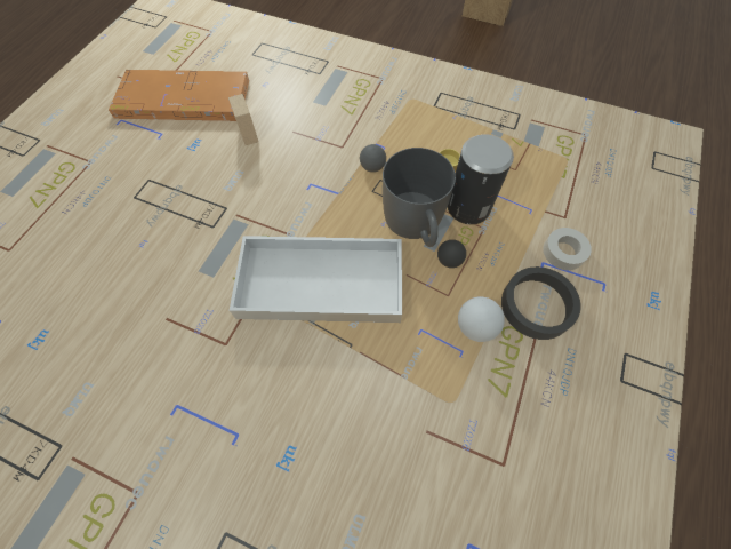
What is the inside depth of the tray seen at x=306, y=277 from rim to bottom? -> Approx. 2.6 centimeters.
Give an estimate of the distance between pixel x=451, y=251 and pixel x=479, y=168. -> Approx. 11.1 centimeters.
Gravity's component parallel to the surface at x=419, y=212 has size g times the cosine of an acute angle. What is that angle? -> Approx. 1 degree.
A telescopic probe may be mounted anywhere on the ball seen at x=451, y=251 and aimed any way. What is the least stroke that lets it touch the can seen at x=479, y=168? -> Approx. 4.6 centimeters.
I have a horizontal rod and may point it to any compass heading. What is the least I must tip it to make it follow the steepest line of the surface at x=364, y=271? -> Approx. 0 degrees.
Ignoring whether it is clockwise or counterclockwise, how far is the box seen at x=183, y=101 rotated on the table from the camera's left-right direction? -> Approx. 2 degrees.
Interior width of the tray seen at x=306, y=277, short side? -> Approx. 10.3 centimeters.
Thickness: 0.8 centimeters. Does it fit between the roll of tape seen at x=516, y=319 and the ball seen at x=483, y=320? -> Yes.
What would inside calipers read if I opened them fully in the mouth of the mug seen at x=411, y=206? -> Approx. 9.3 centimeters.
